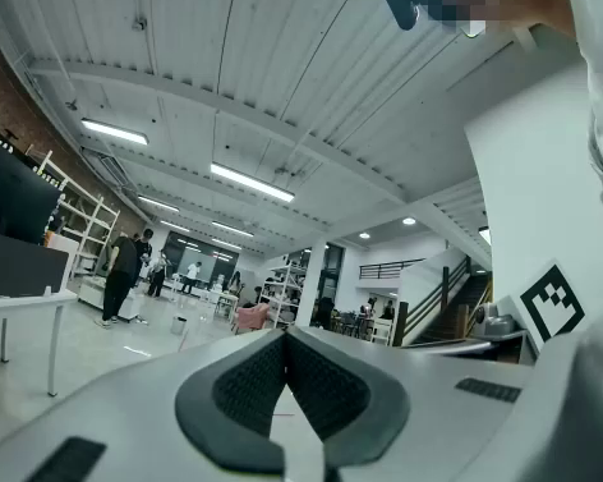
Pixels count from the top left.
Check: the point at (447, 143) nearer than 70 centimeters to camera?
no
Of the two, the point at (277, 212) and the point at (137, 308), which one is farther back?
the point at (277, 212)
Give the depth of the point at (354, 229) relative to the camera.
366 centimeters
